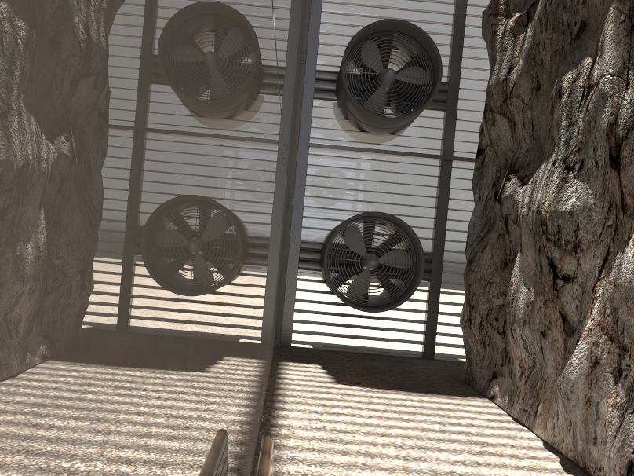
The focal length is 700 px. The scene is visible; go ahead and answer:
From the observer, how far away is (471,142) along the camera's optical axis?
40.7ft

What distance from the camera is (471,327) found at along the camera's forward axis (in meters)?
9.59

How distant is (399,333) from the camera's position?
41.1 feet

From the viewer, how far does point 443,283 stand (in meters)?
12.6

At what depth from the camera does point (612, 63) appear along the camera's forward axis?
248 inches

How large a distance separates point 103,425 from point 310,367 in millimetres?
9856

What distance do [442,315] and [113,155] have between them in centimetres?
1233

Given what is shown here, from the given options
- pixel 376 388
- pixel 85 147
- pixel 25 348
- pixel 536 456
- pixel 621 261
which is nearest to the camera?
pixel 25 348

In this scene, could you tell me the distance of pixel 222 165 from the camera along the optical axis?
1.33m

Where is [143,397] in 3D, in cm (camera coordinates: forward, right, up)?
(75, -19, -17)

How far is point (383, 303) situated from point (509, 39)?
175 inches

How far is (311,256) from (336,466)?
7009 mm

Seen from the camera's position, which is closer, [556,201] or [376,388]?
[556,201]

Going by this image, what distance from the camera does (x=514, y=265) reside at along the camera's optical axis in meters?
8.89

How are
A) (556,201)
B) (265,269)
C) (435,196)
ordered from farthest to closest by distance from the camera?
(435,196) > (556,201) > (265,269)

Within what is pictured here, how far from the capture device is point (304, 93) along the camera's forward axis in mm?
12412

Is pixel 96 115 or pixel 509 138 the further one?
pixel 509 138

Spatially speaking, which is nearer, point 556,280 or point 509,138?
point 556,280

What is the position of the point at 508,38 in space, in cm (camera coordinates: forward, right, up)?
(956, 258, 269)

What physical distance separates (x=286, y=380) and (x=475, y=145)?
19.7 feet

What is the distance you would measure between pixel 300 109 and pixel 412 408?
6.19 m

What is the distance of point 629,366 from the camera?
18.1ft

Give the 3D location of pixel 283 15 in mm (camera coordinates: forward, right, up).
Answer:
(3442, -164, 1087)
